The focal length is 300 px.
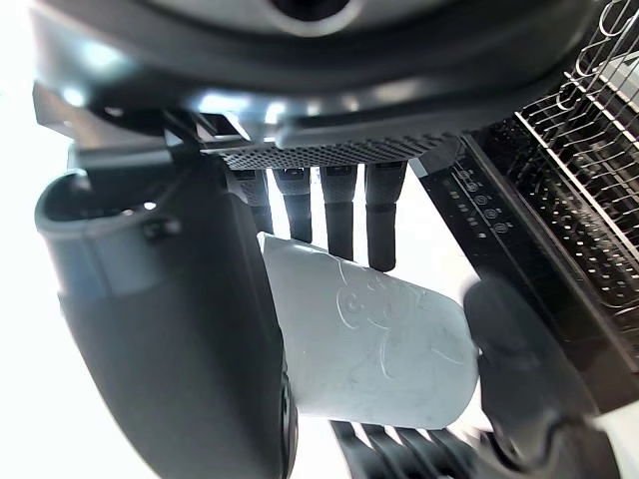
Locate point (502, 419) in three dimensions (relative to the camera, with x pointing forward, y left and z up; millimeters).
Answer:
(99, -59, -58)

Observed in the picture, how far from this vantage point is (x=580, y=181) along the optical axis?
440 millimetres

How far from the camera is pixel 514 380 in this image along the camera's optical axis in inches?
3.83

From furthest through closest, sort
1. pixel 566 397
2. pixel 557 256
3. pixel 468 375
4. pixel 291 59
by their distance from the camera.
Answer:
pixel 557 256 > pixel 468 375 > pixel 566 397 > pixel 291 59

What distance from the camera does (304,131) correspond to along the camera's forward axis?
2.06 inches

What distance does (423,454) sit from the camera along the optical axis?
0.12 metres

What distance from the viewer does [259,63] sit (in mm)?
41

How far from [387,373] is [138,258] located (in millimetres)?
91

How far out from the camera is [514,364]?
0.10 m

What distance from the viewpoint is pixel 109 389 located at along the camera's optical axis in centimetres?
5.1

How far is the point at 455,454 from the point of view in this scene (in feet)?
0.39

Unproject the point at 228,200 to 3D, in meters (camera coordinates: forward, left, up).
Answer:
(0.057, 0.019, 0.008)

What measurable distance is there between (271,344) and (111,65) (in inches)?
2.21

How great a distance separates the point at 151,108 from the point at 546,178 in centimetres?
54.4

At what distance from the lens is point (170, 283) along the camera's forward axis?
0.05 meters

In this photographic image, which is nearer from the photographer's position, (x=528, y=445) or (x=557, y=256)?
(x=528, y=445)

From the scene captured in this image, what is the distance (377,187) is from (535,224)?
1.333 feet

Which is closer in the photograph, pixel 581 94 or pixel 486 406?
pixel 486 406

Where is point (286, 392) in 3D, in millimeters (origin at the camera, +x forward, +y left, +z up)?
(81, 11, -40)

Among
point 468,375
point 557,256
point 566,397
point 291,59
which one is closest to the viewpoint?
point 291,59

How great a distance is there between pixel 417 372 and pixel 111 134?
0.377ft

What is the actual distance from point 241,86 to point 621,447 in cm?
47.5

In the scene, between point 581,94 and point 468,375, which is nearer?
point 468,375
